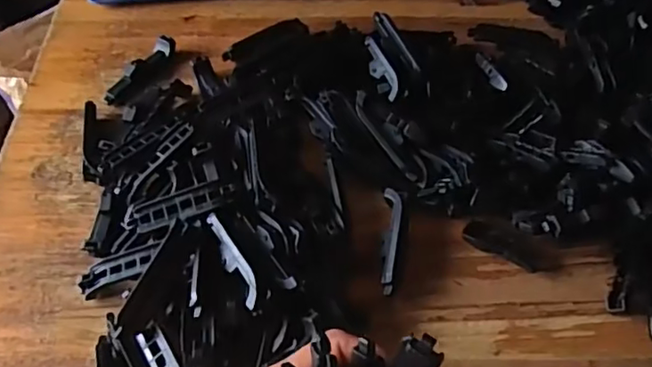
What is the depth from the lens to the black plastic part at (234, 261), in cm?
34.8
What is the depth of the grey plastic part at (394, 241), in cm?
38.4
